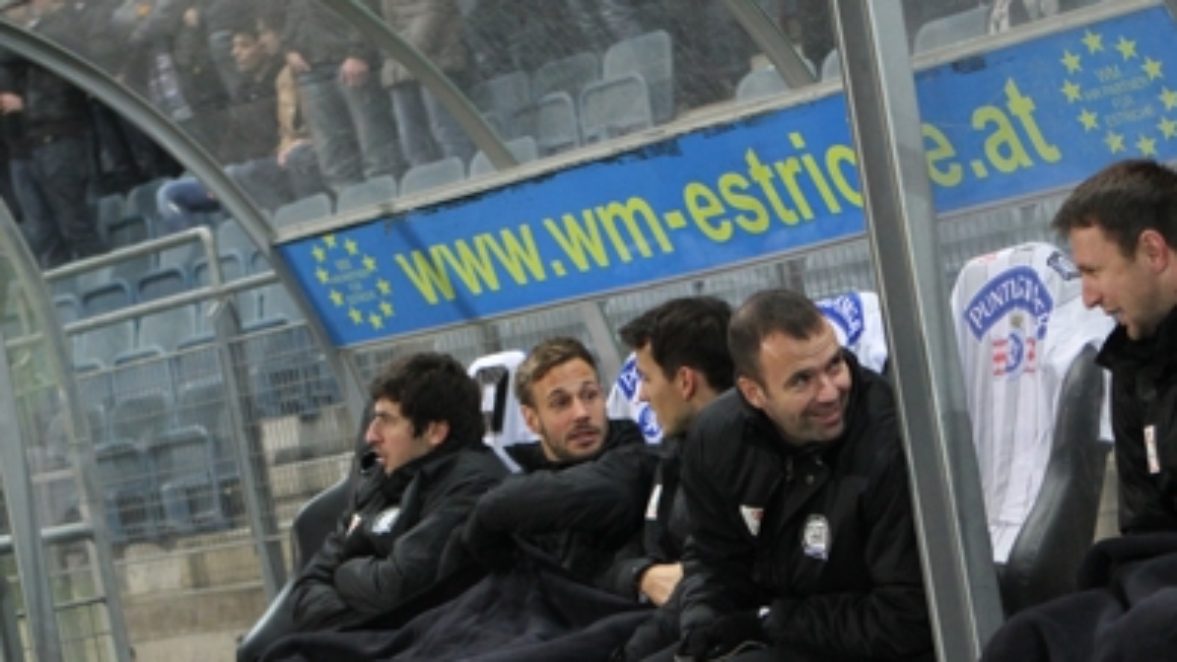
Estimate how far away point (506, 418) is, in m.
15.555
